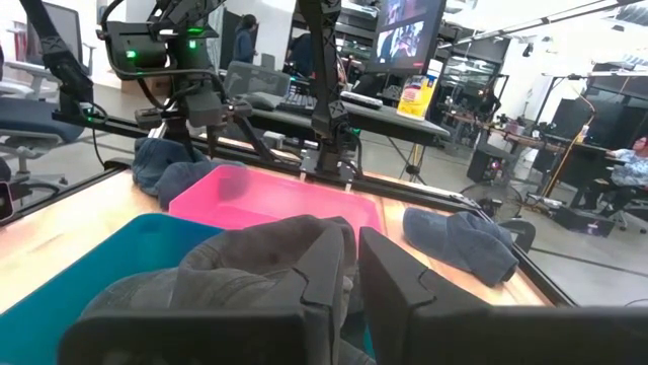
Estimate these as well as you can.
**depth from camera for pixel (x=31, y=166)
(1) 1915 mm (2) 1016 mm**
1

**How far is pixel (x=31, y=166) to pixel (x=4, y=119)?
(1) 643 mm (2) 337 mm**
1

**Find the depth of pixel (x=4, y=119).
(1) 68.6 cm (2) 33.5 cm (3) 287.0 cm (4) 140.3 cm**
4

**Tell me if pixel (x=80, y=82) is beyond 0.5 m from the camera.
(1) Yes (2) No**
1

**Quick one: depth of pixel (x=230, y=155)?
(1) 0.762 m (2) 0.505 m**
1

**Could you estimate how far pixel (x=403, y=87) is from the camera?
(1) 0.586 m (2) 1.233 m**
2

